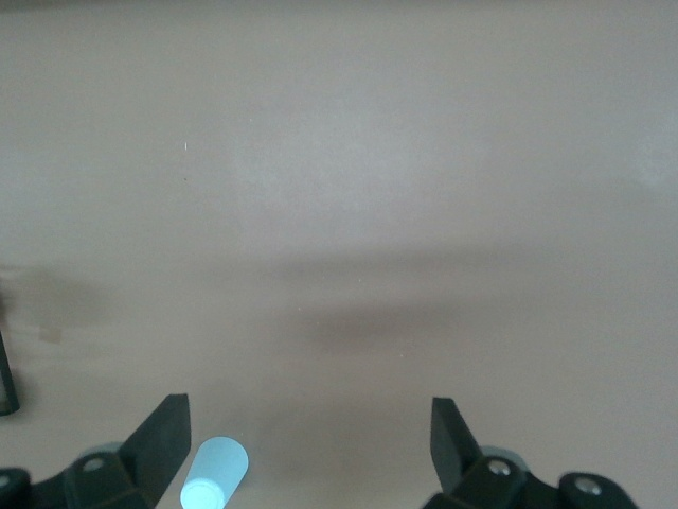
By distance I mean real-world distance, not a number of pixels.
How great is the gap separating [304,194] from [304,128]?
8.5 cm

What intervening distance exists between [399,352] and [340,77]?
37.4 cm

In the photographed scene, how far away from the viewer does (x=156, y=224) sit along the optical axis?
55.2 centimetres

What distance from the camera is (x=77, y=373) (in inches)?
22.86

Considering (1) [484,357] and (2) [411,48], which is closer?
(2) [411,48]

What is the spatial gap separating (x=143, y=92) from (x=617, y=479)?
0.849 m

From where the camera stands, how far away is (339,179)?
0.541m

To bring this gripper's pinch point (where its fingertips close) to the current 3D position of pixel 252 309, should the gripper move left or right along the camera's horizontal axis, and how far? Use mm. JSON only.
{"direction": "left", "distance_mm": 112}

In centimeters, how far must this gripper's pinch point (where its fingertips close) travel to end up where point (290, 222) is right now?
40.3

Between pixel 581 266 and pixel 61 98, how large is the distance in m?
0.725

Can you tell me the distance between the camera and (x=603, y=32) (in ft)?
1.682

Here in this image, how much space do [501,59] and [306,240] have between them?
13.42 inches

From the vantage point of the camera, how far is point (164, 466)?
13.0 cm

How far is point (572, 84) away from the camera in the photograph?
521mm

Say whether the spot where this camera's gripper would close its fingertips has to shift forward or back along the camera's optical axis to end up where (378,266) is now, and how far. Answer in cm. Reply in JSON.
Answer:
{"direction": "forward", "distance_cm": 39.0}

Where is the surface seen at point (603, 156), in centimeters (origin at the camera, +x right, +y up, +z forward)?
(34.2, 13.0, 53.1)

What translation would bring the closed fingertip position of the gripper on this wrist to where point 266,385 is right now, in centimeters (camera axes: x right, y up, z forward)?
(-9.5, -12.3, 41.4)

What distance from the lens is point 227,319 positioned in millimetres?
567

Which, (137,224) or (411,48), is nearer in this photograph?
(411,48)

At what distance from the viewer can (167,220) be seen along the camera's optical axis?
55.1 centimetres

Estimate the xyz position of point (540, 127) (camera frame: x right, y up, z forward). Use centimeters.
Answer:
(25.8, 16.6, 52.8)

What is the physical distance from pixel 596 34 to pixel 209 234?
0.562 m

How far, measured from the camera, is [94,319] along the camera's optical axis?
0.570 meters

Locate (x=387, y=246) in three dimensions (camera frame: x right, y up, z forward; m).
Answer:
(0.061, 0.013, 0.550)
